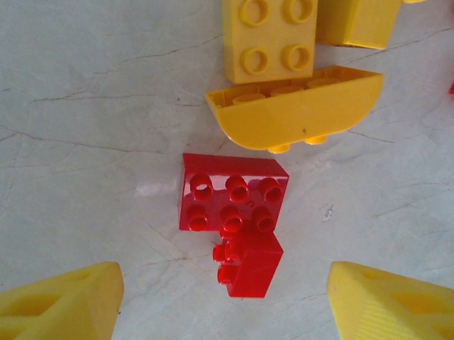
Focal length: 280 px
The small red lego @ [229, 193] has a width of 5 cm.
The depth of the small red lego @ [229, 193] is 12 cm.
